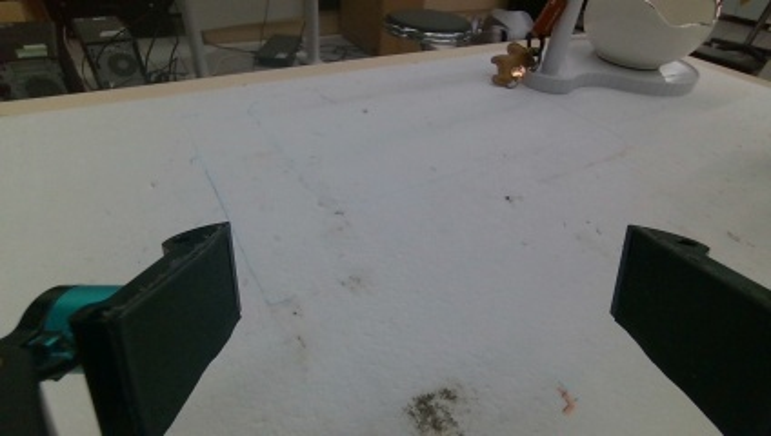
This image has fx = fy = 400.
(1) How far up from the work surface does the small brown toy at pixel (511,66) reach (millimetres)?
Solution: 33
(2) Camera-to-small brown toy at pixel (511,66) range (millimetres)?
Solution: 424
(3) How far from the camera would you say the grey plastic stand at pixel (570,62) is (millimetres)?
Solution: 466
